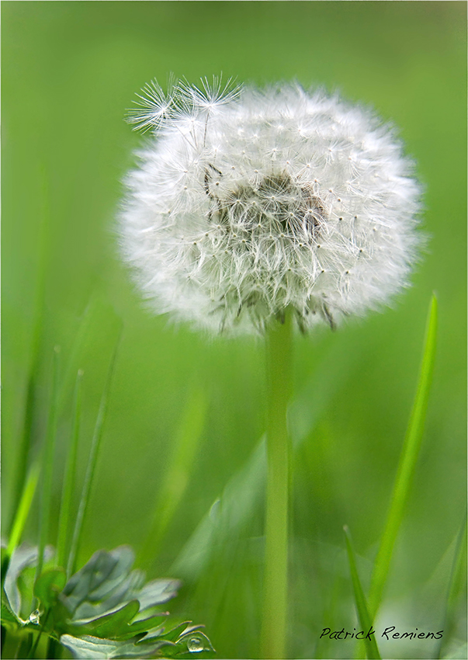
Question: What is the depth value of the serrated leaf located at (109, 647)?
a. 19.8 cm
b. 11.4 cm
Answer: b.

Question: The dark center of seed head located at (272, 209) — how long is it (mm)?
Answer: 18 mm

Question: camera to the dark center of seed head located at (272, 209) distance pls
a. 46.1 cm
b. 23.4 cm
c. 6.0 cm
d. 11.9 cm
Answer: d.

